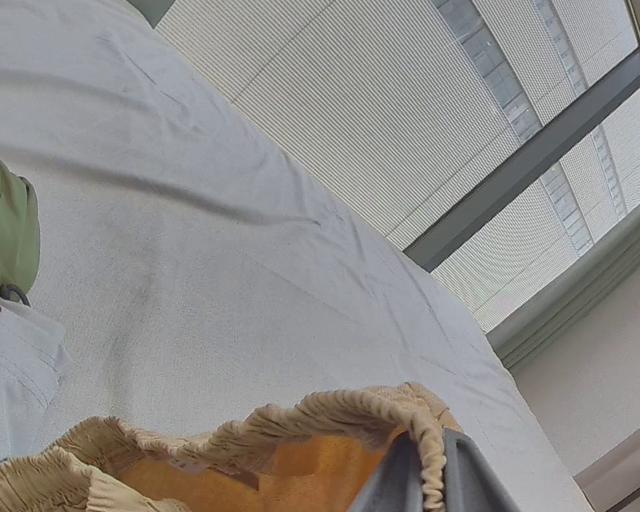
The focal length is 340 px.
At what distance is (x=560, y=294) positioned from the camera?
148.4 centimetres

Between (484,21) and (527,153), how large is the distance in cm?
60.1

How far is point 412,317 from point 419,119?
796mm

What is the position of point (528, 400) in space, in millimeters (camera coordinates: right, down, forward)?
(1192, 889, 1631)

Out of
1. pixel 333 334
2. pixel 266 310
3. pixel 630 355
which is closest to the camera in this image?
pixel 266 310

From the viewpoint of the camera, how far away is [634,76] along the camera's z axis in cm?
96.1

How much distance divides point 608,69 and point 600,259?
1.024 metres

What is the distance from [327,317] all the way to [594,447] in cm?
179.9

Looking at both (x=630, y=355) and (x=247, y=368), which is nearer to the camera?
(x=247, y=368)

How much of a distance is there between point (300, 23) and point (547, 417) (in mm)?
2222

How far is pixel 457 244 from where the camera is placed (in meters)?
1.370

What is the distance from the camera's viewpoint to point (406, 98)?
45.19 inches

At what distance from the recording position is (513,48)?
1045 mm

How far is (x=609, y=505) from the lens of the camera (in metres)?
1.315

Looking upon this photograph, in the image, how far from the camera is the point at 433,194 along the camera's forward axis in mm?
1385

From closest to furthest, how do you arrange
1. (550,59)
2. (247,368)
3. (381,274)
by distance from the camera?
(247,368) → (381,274) → (550,59)

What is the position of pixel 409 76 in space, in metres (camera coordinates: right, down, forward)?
(0.291, -0.659, 1.103)

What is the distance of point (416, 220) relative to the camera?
4.737 feet

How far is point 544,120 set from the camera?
1.220 meters

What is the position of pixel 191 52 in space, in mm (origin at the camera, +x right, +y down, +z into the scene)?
(-435, -619, 972)

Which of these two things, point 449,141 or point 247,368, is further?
point 449,141

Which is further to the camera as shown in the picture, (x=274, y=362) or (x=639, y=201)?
(x=639, y=201)

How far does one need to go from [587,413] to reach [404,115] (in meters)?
1.814
